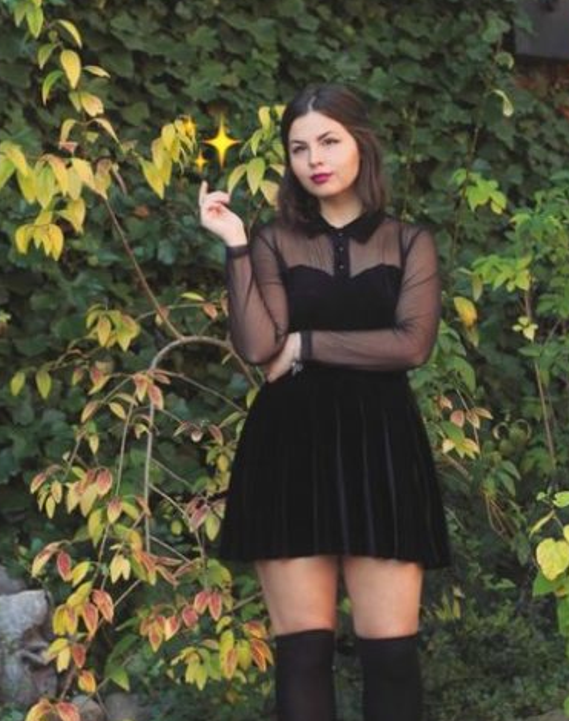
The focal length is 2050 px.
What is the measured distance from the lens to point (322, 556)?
4587mm

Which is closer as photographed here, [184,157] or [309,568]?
[309,568]

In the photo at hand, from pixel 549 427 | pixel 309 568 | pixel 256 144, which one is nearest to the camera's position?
pixel 309 568

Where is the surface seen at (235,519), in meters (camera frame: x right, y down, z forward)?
(-0.11, 0.36, 4.69)

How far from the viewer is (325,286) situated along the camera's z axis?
183 inches

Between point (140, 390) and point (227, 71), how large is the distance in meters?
2.04

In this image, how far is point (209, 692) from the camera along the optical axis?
5.43 m

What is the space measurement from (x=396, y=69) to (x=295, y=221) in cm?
295

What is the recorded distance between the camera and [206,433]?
6.19 metres

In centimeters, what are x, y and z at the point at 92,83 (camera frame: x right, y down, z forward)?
(-61, -88, 654)

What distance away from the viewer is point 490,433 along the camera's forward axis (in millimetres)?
7230

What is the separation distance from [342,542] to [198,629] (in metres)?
1.10

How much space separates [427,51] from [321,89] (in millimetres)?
3057

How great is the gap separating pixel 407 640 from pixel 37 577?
1.77m

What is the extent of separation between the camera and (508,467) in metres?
6.02

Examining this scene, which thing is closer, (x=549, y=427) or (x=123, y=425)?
(x=123, y=425)

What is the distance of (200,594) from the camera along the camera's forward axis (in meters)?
5.05

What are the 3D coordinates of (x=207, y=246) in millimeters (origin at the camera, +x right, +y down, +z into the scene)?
(-247, -368, 6614)

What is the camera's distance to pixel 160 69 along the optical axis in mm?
6736

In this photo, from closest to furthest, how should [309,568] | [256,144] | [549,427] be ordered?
[309,568] → [256,144] → [549,427]

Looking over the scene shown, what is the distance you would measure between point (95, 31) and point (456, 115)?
1.62 metres

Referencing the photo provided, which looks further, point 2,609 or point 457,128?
point 457,128

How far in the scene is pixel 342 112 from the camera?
4597 mm
